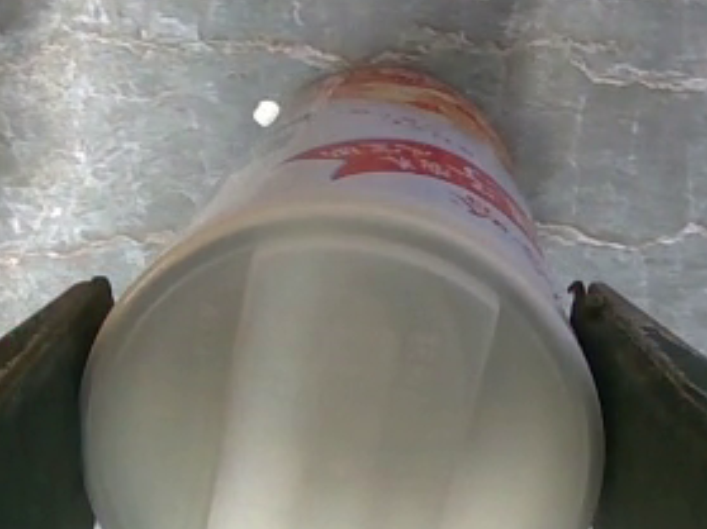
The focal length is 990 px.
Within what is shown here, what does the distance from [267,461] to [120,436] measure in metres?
0.02

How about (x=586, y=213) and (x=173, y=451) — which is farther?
(x=586, y=213)

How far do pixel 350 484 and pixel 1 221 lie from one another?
15.5cm

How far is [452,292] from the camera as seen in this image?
0.373 ft

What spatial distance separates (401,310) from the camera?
114 mm

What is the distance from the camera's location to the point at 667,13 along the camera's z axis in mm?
221

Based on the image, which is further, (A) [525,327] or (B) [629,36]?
(B) [629,36]

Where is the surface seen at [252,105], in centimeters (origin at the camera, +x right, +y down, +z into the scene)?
(-2.4, -3.8, 23.2)

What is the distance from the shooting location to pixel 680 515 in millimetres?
102

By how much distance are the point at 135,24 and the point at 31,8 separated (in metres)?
0.03

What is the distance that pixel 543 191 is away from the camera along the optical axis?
236 mm

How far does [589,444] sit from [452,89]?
0.12 metres

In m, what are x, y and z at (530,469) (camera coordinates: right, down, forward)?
(0.022, 0.025, 0.122)

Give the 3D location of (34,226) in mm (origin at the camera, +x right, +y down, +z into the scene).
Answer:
(-79, -10, 245)

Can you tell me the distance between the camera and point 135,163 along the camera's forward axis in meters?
0.24

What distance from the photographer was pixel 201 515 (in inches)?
4.91

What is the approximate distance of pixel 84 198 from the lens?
0.24 m

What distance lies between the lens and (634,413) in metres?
0.12

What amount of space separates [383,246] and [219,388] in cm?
2.6
